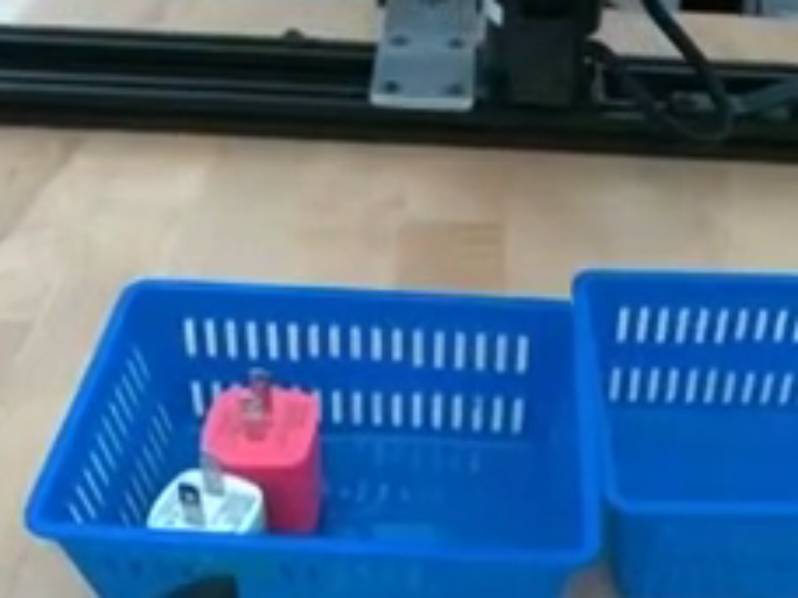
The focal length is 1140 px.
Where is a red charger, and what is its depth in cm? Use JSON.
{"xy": [260, 431], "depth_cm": 34.2}
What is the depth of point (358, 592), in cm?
30.8
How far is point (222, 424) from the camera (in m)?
0.35
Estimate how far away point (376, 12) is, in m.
0.66
